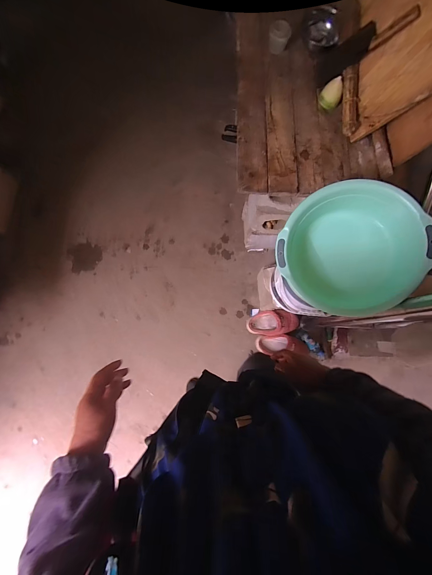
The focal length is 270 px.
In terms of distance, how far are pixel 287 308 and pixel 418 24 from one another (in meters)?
0.924

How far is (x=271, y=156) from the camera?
864 millimetres

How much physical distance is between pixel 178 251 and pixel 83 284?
0.531m

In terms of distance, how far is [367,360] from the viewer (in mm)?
1360

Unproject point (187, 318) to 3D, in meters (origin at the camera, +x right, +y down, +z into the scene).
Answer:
(-0.146, 0.162, 1.376)

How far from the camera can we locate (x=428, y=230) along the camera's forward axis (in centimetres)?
66.5

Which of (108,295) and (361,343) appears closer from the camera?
(361,343)

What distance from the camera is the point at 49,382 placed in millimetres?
1313

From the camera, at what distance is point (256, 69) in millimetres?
916

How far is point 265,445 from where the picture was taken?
262 mm

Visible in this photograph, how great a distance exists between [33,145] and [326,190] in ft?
5.591

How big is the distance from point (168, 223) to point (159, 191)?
0.694 feet

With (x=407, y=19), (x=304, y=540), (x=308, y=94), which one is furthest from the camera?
(x=308, y=94)

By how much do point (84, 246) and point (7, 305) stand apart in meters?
0.468

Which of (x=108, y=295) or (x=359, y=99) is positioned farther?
(x=108, y=295)

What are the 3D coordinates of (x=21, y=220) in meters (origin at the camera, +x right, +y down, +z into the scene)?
(-1.040, -0.358, 1.417)

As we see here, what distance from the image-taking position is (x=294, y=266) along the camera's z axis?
935mm

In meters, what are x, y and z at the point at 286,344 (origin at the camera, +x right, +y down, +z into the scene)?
(0.344, 0.280, 1.293)

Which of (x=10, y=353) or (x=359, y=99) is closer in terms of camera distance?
(x=359, y=99)

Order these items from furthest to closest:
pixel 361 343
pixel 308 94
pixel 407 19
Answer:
pixel 361 343 > pixel 308 94 > pixel 407 19

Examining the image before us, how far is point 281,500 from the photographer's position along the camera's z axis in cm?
19.9

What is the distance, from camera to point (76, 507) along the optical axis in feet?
1.063

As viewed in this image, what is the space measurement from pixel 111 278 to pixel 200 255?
48.7 centimetres
